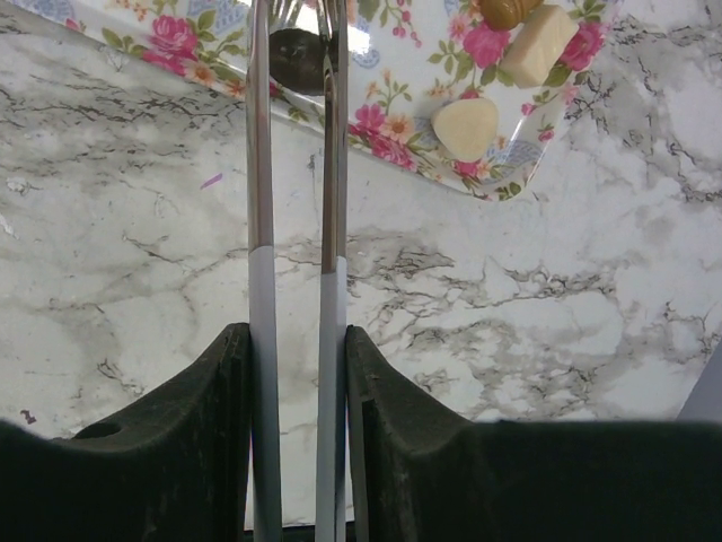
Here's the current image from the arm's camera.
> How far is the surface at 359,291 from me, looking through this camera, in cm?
28.4 centimetres.
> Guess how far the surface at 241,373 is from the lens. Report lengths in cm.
10.4 centimetres.
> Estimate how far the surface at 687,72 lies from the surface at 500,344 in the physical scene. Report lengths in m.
0.203 metres.
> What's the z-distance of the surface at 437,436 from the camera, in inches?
2.7 inches.
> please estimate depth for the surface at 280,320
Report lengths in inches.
10.7 inches.
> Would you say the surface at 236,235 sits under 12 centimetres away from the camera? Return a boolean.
False
